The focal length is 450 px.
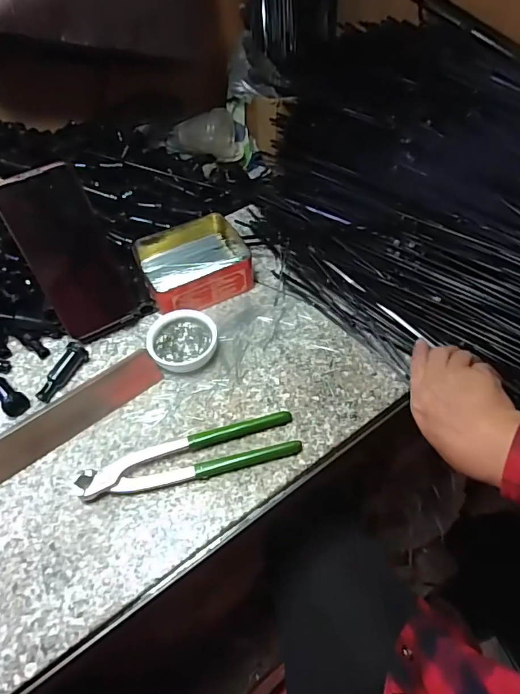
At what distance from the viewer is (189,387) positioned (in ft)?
1.537

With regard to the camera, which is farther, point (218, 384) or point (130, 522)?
point (218, 384)

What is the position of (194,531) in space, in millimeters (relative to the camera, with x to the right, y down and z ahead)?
(-55, 156, 381)

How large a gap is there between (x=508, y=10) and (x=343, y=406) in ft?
1.720

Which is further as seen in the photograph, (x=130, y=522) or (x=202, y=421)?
(x=202, y=421)

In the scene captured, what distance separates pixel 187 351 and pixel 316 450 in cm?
17.3

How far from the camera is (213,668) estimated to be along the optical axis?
0.901 meters

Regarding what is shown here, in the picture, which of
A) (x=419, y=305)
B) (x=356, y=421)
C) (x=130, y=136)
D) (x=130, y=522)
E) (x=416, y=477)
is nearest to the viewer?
(x=130, y=522)

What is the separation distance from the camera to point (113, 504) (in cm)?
39.8

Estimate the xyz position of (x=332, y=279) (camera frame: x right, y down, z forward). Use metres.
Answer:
(0.085, -0.079, 0.524)

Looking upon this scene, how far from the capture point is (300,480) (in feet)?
1.335

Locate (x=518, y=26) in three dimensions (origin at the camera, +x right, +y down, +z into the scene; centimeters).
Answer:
(31.3, -38.9, 54.8)

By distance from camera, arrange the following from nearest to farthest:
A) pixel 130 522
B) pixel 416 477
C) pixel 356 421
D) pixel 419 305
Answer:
1. pixel 130 522
2. pixel 356 421
3. pixel 419 305
4. pixel 416 477

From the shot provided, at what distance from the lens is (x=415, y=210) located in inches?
20.26

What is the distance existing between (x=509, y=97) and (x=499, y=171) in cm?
8.8

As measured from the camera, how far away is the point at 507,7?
0.546m

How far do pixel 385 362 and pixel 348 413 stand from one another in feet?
0.247

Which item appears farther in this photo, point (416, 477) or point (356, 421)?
point (416, 477)

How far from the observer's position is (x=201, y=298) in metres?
0.516

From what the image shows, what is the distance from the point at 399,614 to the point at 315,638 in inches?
4.28

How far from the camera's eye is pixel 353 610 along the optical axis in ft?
1.678

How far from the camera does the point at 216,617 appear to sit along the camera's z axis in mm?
919

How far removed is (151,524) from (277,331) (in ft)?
0.778
